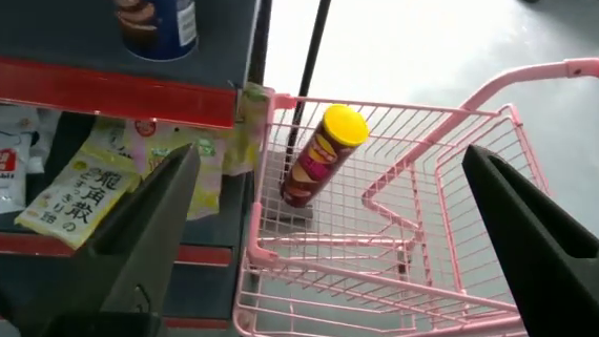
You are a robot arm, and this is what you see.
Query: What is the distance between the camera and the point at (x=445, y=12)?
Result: About 234cm
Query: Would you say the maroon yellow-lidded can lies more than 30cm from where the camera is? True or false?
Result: True
